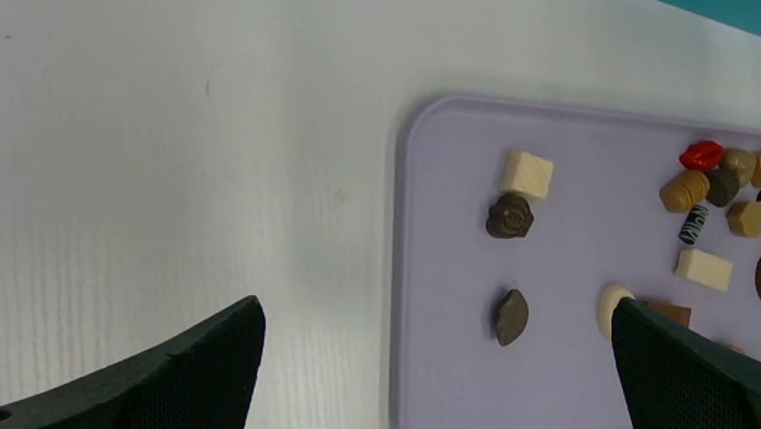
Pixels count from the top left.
> What about the chocolate at (511, 220), within 31cm of the jaw tips? (yes/no)
yes
> left or right of the jaws: the lilac tray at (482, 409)
right
> With 10cm more along my pointing direction, would I still be short of the lilac tray? (yes/no)
no
